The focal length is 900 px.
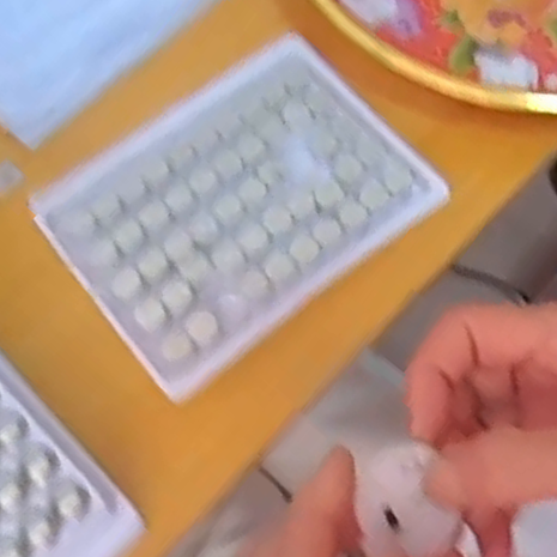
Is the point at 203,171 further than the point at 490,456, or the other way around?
the point at 203,171

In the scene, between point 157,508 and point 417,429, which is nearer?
point 417,429

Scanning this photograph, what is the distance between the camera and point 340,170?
1.131ft

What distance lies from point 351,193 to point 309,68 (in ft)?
0.198

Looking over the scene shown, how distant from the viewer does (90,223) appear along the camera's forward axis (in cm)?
33.9

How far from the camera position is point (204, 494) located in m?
0.312

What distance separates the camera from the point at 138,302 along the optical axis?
32.7 centimetres

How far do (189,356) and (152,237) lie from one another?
0.048 metres

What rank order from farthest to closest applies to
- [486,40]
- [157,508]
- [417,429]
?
[486,40]
[157,508]
[417,429]

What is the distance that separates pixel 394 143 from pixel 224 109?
0.069 m

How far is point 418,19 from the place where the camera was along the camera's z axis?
0.378 metres

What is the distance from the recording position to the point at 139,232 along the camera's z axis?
1.100 ft

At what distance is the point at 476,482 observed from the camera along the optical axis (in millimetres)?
261

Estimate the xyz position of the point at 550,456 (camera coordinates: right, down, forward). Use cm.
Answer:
(7.5, 4.9, 25.1)

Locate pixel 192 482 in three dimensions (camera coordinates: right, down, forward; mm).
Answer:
(-29, 69, 312)

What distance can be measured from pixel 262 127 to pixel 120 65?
0.206 ft

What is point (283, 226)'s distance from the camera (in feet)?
1.098

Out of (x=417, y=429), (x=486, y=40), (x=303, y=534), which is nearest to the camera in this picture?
(x=303, y=534)

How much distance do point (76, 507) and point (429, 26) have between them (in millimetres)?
237

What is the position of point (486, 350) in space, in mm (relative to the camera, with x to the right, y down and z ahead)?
(65, 22, 281)

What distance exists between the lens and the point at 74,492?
286 millimetres

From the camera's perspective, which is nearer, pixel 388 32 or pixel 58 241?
pixel 58 241

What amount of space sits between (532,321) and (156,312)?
0.431 ft
